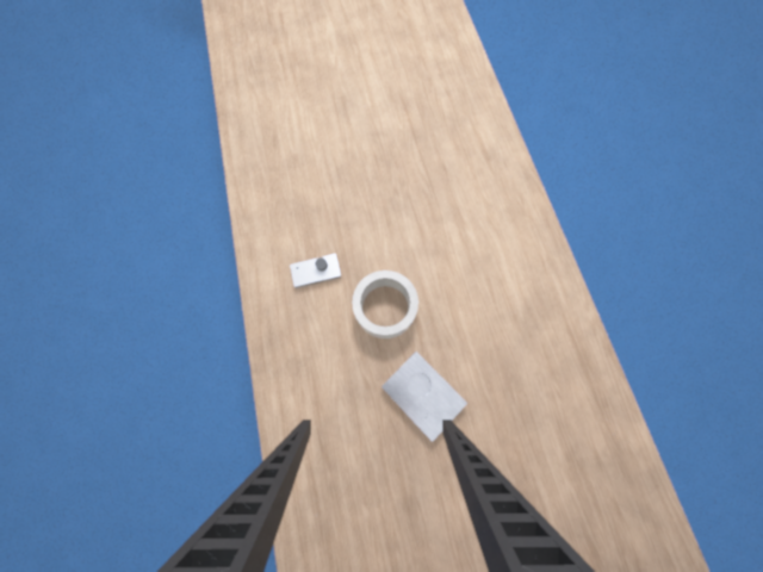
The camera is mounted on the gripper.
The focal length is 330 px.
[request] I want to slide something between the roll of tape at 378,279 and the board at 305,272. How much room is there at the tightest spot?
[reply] Roughly 4.1 cm
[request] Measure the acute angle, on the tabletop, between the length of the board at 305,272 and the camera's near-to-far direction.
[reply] Roughly 79 degrees
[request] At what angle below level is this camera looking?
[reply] Roughly 74 degrees
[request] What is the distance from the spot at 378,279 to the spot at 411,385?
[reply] Roughly 16.9 cm
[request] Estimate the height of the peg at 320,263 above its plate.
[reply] Roughly 1.2 cm
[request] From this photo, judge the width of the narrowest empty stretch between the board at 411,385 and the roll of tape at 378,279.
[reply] Roughly 3.6 cm
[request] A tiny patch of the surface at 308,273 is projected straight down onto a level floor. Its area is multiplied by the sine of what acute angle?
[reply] Roughly 90 degrees
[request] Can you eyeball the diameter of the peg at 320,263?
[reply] Roughly 2.0 cm
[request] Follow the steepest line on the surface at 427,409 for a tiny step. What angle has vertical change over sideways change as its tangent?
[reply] Roughly 6 degrees
